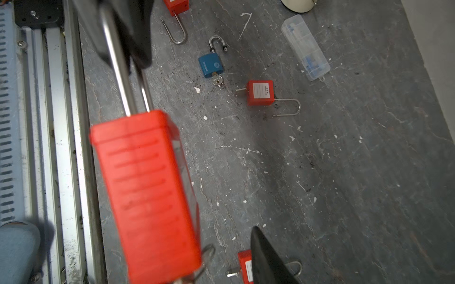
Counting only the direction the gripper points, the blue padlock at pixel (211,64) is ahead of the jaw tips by 26.0 cm.
